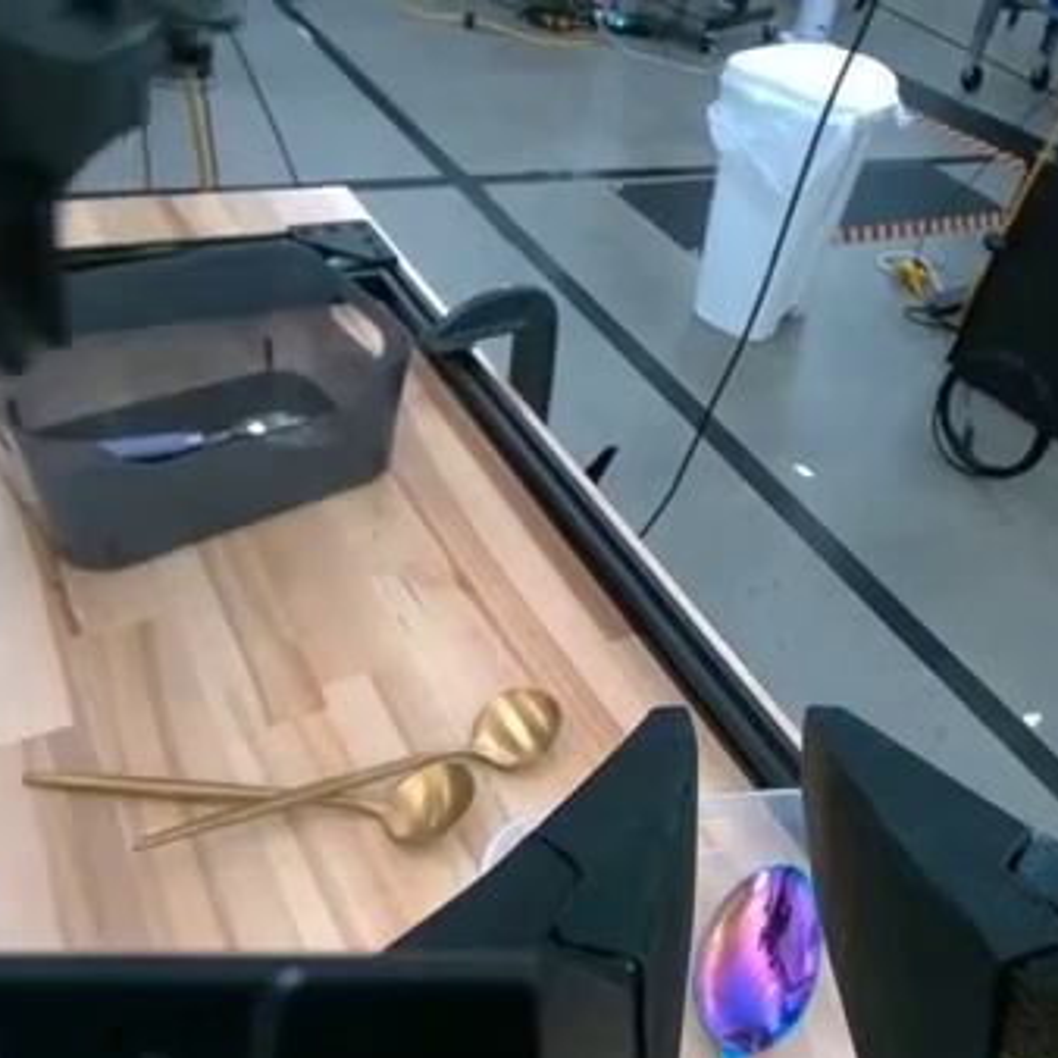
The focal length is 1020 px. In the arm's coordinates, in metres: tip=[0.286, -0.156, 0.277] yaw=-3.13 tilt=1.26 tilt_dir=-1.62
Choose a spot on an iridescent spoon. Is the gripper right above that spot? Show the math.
Iridescent spoon: at (759, 943)
Going straight down, the gripper lands: below the image
Gap right in the image: about 0.068 m
Gap up in the image: about 0.126 m
Image right, in the arm's axes = (cos(yaw), sin(yaw)) = (cos(-3.13), sin(-3.13)) = (-1.000, -0.012)
Image up, in the arm's axes = (-sin(yaw), cos(yaw)) = (0.012, -1.000)
Move = gap right * image right + gap up * image up = 0.068 * (-1.000, -0.012) + 0.126 * (0.012, -1.000) = (-0.066, -0.127) m
New position = tip + move = (0.286, -0.156) + (-0.066, -0.127) = (0.220, -0.283) m
Distance to move = sqrt((-0.066)^2 + (-0.127)^2) = 0.143 m
Lined up (within 0.02 m)? 0.143 >= 0.02, so no
